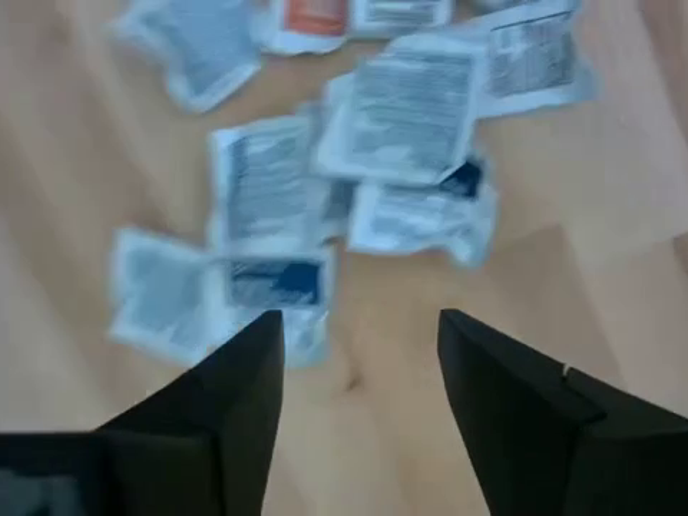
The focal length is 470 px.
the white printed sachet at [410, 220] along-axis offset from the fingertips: 69 millimetres
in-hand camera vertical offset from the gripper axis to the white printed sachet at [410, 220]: up by 9 millimetres
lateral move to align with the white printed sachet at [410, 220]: right by 20 millimetres
